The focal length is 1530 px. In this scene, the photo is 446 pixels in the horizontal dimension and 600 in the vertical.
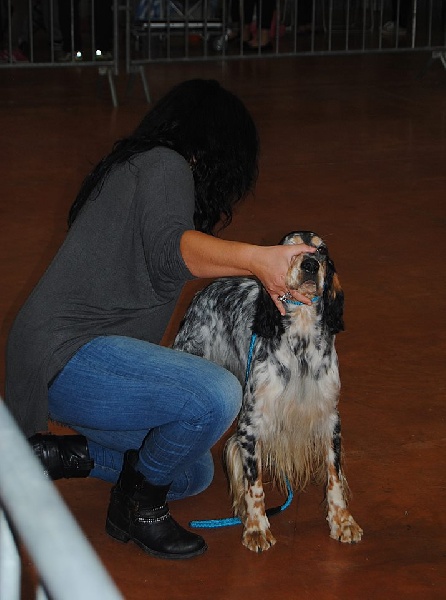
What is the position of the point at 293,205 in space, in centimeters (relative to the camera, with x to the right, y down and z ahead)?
(43, -57, 925)

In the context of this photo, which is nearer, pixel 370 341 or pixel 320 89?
pixel 370 341

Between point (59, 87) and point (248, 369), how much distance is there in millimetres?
11129

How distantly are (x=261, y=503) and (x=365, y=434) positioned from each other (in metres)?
0.93

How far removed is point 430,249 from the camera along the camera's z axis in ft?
26.7

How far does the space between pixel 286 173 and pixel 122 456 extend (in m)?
5.94

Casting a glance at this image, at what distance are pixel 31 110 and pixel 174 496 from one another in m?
8.98

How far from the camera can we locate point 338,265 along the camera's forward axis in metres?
7.69

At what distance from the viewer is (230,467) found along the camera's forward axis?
4.55 m

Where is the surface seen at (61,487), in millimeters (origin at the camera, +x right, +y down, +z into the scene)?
(-505, 587, 4799)

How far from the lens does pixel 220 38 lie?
18.2 metres

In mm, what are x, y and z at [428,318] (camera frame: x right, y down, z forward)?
(905, 81, 6754)

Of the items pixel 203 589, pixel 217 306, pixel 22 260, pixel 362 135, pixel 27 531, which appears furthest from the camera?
pixel 362 135

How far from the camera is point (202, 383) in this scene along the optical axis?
13.1 ft

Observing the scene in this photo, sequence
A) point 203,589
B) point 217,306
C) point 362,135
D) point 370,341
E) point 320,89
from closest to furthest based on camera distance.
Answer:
point 203,589 < point 217,306 < point 370,341 < point 362,135 < point 320,89

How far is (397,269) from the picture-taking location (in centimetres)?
766

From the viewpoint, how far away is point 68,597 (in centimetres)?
140

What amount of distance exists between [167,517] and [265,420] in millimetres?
398

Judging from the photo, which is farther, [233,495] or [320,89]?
[320,89]

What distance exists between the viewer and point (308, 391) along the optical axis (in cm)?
435

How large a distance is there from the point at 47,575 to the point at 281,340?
2.90 meters

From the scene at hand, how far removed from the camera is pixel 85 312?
4196mm

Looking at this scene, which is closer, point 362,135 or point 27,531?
point 27,531
